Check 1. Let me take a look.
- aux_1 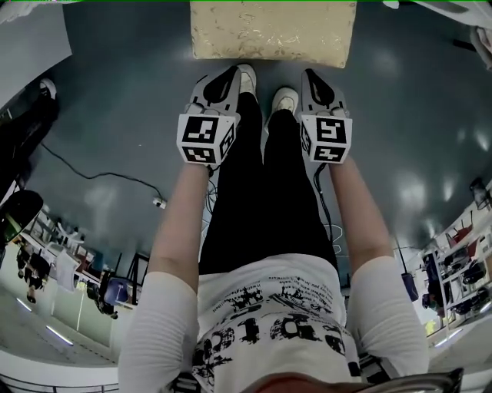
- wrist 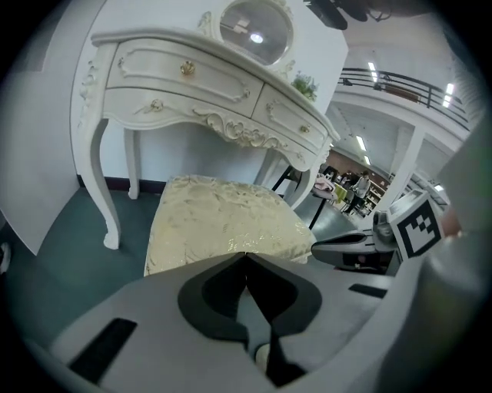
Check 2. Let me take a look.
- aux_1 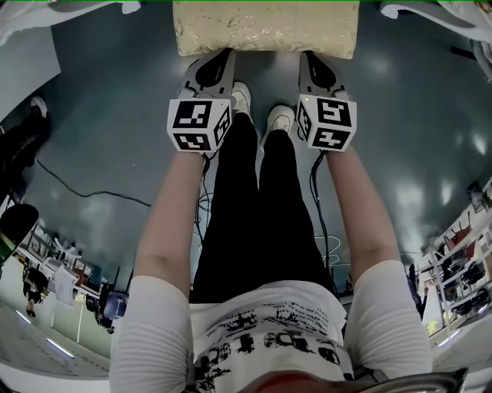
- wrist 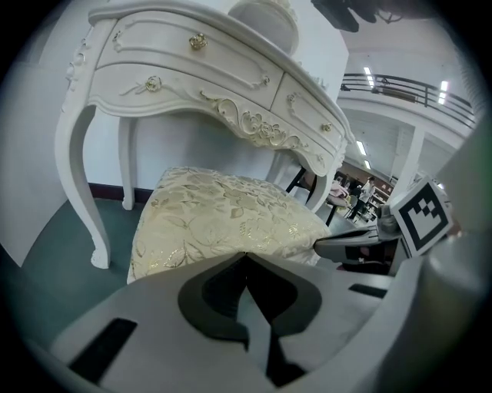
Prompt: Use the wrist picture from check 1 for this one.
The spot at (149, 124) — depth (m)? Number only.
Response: 0.196

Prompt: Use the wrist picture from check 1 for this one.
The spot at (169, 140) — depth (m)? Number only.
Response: 0.572

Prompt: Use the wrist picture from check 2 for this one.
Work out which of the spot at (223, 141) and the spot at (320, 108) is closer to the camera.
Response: spot at (320, 108)

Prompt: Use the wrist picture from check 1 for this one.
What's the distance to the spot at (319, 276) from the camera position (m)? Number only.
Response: 0.060

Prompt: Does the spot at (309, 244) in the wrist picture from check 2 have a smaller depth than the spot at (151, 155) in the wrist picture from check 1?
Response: Yes

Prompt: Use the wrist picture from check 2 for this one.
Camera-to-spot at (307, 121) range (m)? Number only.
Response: 0.282

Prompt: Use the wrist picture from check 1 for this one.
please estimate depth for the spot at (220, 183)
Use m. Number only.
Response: 0.282

